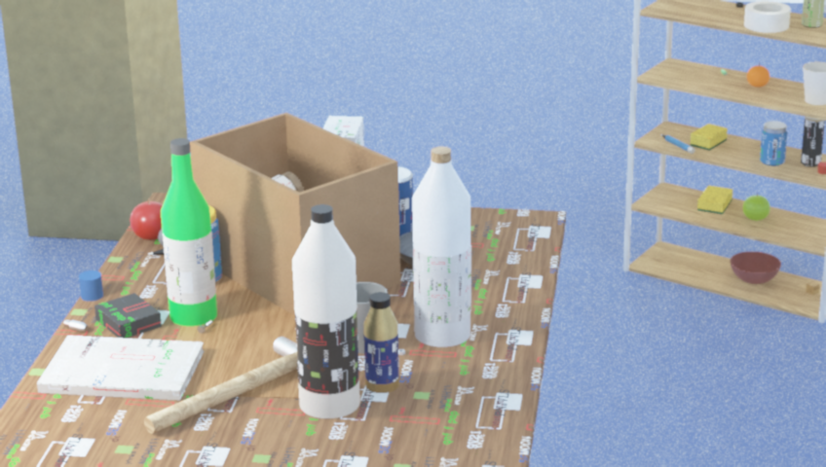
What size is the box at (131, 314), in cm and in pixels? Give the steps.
True size: about 8.6 cm
Endpoints: (101, 324), (153, 308)
Size in pixels = sqrt((153 - 101)^2 + (324 - 308)^2) = 54 px
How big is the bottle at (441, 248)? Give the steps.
True size: about 31.9 cm
Endpoints: (441, 147), (441, 346)
Size in pixels = 346 - 147 = 199 px
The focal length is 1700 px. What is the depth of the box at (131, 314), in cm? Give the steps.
Depth = focal length * true size / size in pixels = 1700 * 8.6 / 54 = 270.7 cm
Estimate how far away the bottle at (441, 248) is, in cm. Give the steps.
Depth = focal length * true size / size in pixels = 1700 * 31.9 / 199 = 272.5 cm
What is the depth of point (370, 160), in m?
2.780
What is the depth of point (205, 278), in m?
2.679
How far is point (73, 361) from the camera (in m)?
2.572
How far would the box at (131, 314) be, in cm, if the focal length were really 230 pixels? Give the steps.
Depth = focal length * true size / size in pixels = 230 * 8.6 / 54 = 36.6 cm
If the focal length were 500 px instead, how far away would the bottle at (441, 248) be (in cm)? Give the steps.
Depth = focal length * true size / size in pixels = 500 * 31.9 / 199 = 80.2 cm
